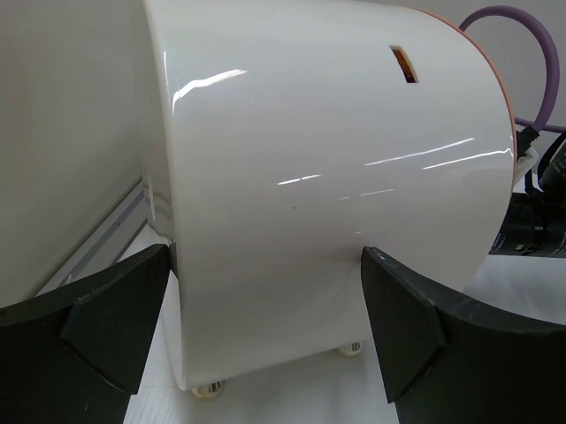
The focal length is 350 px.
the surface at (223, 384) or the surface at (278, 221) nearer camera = surface at (278, 221)
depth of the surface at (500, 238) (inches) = 11.6
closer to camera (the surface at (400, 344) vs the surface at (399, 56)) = surface at (400, 344)
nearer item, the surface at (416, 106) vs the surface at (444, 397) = surface at (444, 397)
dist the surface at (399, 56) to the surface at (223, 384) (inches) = 9.9
